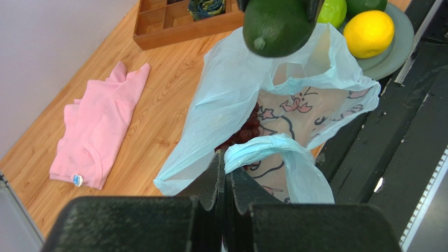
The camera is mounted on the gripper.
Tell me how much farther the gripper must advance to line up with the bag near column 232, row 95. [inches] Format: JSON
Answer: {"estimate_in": 4.2}
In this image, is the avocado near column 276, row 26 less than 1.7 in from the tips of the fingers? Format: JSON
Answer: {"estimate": false}
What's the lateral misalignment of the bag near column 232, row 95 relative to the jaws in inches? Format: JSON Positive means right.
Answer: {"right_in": 0.2}
